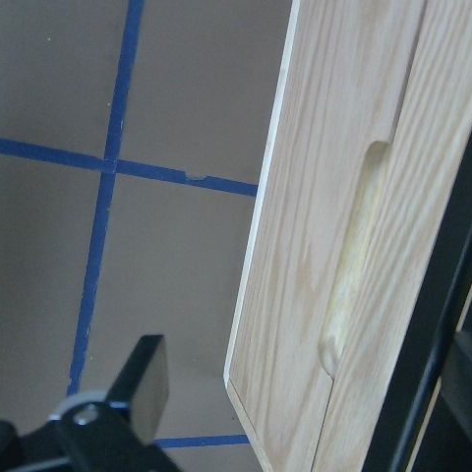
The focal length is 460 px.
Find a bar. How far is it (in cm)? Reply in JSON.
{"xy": [440, 295], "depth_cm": 12.7}
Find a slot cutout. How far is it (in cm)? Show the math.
Position in the image: (351, 256)
Opposite edges: (325, 369), (382, 142)
Size in the image = √((382 - 325)² + (369 - 142)²) = 234 px
Actual size ≈ 12.1 cm
Distance from the camera = focal length × actual size / size in the image = 460 × 12.1 / 234 = 23.8 cm
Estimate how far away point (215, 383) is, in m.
0.41
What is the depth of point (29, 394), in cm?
35.4
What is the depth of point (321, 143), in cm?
27.4
